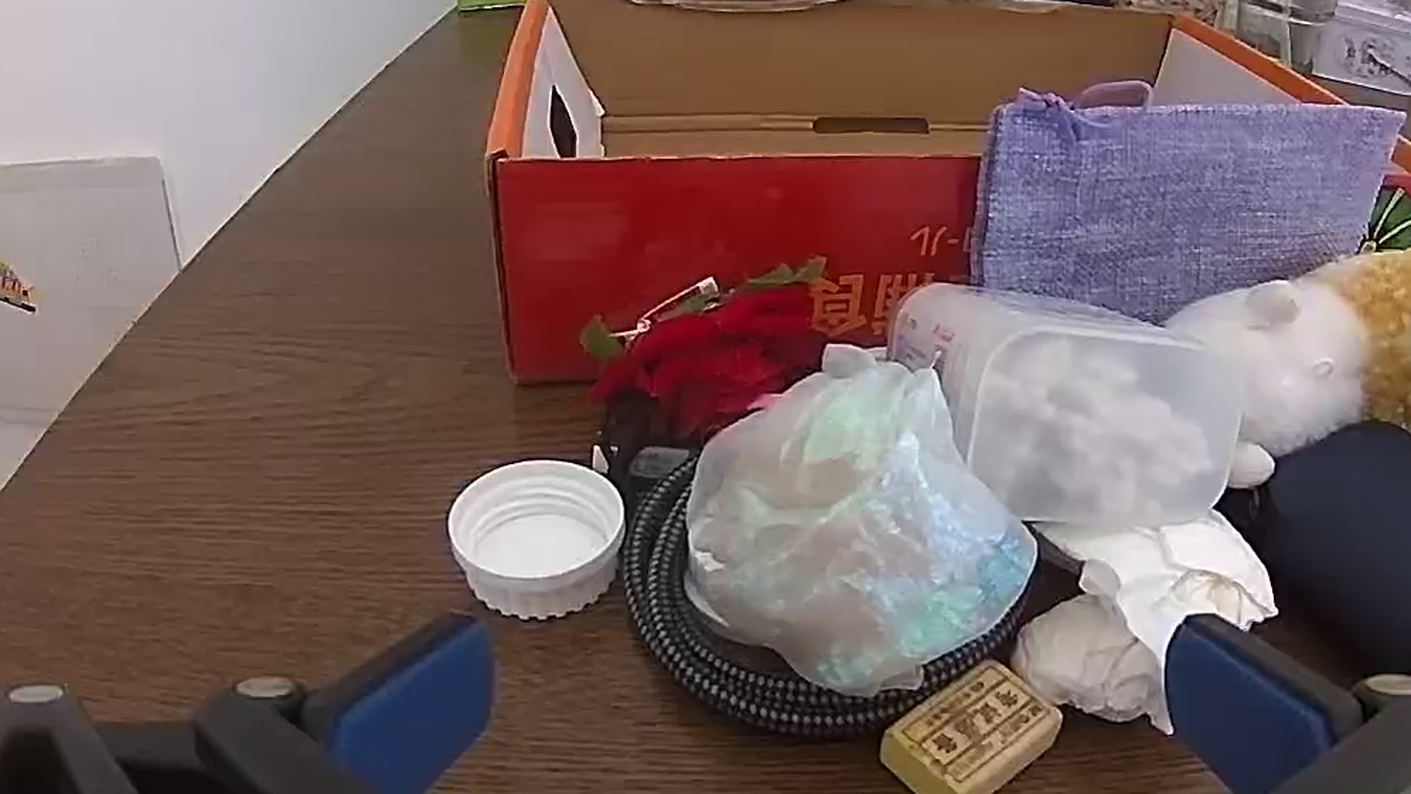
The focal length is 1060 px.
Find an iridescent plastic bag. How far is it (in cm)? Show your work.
Position in the image: (851, 549)
Endpoints: (757, 410), (940, 655)
Size in pixels = sqrt((940 - 757)**2 + (655 - 410)**2) = 306 px
True size ~ 5.5 cm
Depth = focal length * true size / size in pixels = 1060 * 5.5 / 306 = 19.1 cm
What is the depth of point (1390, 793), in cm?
7.2
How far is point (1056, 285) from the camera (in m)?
0.301
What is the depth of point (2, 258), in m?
0.889
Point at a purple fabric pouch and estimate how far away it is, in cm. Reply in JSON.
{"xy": [1141, 210], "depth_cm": 29.3}
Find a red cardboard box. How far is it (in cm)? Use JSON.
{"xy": [654, 179], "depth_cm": 27.8}
